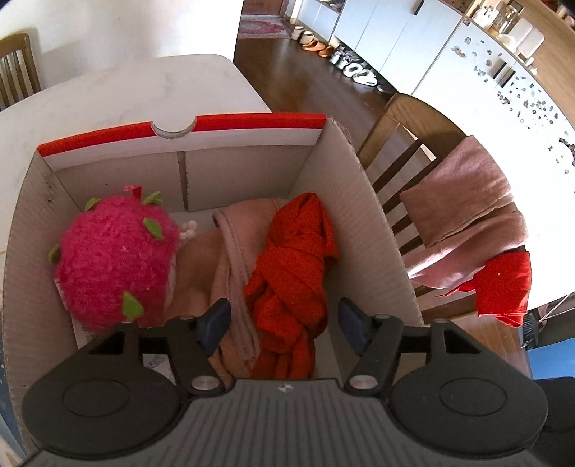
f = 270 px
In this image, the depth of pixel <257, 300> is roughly 14.5 centimeters.
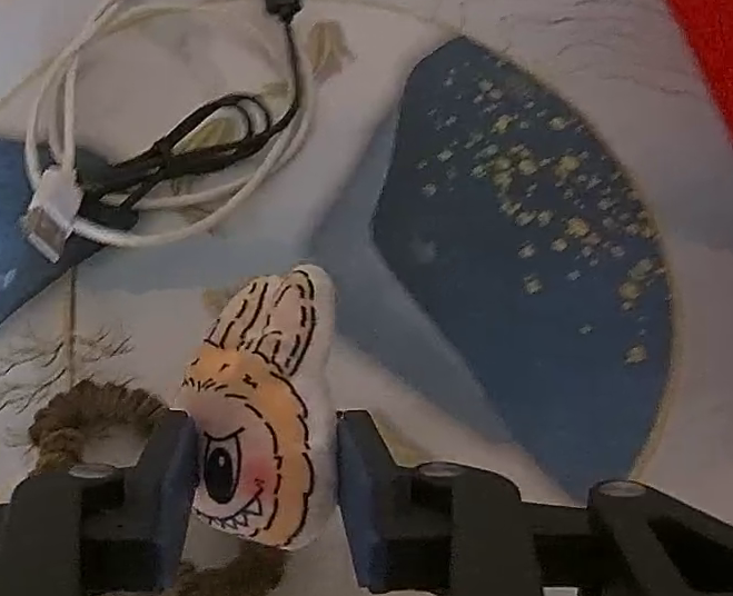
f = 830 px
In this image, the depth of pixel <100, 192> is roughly 24.5 centimeters.
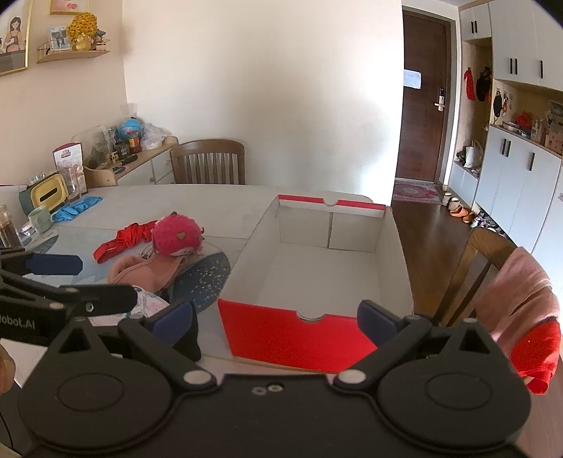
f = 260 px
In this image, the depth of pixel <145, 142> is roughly 144.0 centimeters.
